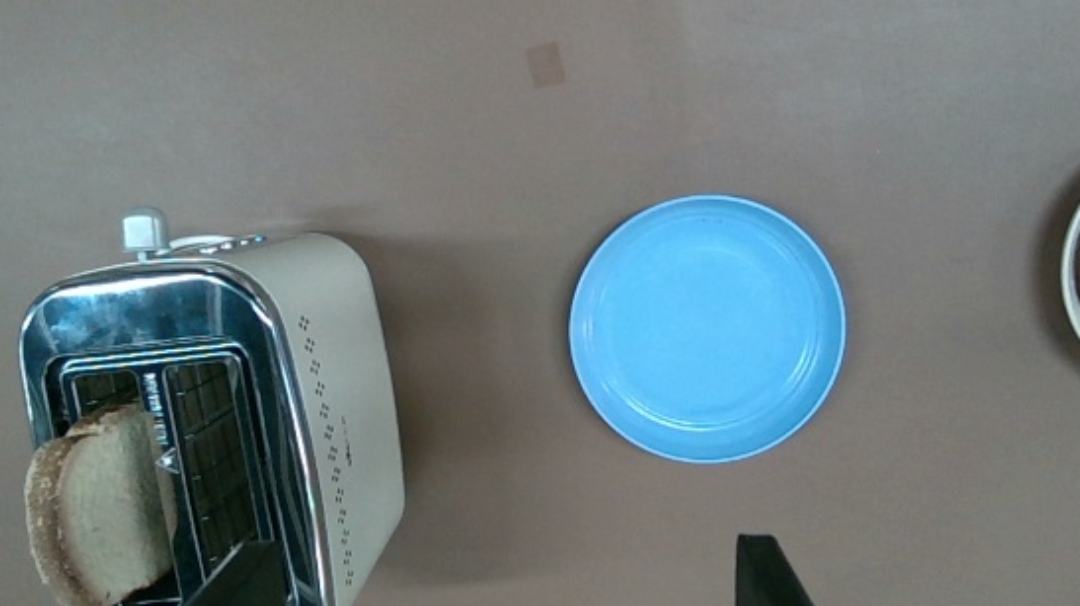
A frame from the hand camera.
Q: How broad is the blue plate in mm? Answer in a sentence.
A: The physical width of the blue plate comes out to 199 mm.
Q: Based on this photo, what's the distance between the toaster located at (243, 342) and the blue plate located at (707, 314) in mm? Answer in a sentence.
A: The vector from the toaster located at (243, 342) to the blue plate located at (707, 314) has a length of 322 mm.
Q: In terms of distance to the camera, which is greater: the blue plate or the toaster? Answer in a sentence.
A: From the camera's viewpoint, the farther of the blue plate and the toaster is the blue plate.
